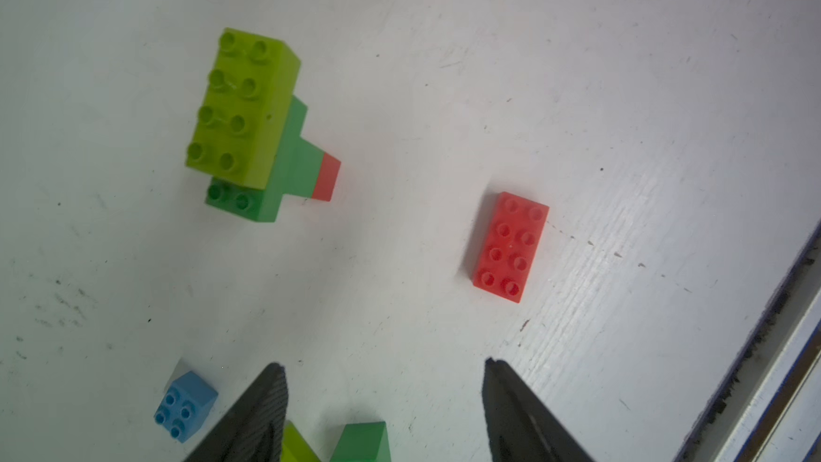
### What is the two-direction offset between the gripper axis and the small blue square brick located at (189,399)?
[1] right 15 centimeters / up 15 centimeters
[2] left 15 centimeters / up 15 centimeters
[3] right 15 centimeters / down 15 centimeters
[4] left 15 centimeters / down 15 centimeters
4

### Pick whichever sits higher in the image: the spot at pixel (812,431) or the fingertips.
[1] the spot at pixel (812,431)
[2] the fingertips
2

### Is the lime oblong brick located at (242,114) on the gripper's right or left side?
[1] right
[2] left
2

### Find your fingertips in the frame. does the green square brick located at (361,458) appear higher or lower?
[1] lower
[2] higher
1

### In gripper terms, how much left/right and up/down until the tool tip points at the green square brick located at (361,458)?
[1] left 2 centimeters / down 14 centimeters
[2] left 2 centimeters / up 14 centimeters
1

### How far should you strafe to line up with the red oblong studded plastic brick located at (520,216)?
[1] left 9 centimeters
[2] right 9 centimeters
2

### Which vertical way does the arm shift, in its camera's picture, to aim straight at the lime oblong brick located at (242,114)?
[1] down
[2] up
2

